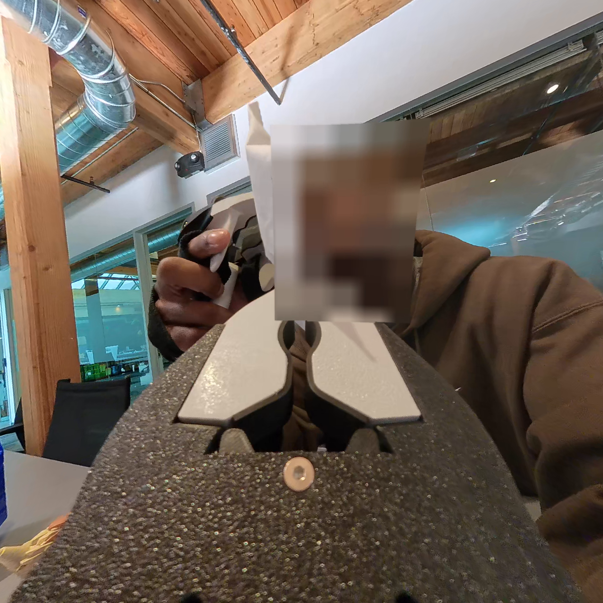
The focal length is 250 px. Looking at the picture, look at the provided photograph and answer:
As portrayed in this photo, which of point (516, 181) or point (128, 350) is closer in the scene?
point (516, 181)

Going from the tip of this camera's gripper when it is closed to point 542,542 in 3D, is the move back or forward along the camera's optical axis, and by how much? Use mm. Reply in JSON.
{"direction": "back", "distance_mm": 99}

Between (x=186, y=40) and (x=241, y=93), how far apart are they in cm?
53.0

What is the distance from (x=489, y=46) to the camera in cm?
150.9

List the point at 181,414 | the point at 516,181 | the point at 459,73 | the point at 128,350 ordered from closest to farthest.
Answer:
the point at 181,414 → the point at 459,73 → the point at 516,181 → the point at 128,350

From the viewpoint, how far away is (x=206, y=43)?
206.1cm

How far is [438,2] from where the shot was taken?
1.603m

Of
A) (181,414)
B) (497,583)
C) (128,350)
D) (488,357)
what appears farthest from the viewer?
(128,350)

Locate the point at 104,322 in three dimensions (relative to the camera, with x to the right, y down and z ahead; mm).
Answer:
(-2870, 309, 3690)

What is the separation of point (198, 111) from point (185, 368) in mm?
3036

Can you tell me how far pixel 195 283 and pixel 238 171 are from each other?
8.072 feet

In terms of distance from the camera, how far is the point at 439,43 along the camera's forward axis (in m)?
1.610

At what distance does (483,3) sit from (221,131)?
6.563ft

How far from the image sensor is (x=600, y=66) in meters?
1.583

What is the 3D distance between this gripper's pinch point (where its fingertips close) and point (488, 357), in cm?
33.0

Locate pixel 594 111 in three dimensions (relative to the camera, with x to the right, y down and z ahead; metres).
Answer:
(2.068, -1.337, 1.784)

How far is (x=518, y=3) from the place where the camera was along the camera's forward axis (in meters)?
1.445

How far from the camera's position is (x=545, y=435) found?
0.249 metres

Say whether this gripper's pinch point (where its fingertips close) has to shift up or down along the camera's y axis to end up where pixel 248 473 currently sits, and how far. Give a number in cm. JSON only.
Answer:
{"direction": "down", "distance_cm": 4.3}

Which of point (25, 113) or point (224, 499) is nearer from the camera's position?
point (224, 499)

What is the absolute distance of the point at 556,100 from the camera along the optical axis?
5.918 feet

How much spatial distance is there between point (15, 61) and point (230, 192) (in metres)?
1.378

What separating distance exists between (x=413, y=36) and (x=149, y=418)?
2518 millimetres

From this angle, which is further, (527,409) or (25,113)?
(25,113)

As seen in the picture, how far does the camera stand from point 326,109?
1936mm

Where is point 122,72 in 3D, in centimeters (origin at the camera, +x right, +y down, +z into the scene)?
(-105.2, -134.6, 148.6)

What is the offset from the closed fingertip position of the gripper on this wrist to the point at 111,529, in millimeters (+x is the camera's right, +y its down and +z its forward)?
(-31, 48, -101)
